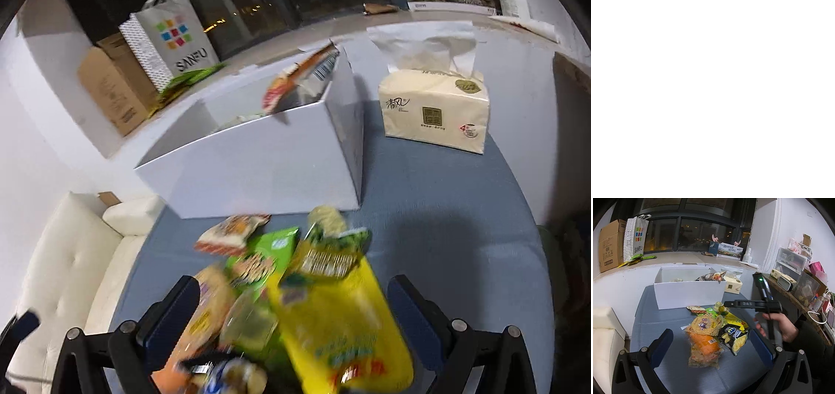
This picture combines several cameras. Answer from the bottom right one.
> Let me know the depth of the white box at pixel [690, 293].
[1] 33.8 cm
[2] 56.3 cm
1
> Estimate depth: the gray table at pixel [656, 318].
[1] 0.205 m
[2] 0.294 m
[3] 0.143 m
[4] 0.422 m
2
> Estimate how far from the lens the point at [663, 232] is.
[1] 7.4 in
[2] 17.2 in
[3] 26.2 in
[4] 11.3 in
3
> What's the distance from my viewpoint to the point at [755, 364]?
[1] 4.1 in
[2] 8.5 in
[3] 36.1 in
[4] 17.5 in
2
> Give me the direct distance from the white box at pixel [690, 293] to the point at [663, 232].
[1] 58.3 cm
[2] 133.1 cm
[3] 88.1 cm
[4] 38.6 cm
3
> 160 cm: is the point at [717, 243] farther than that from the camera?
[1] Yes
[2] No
2
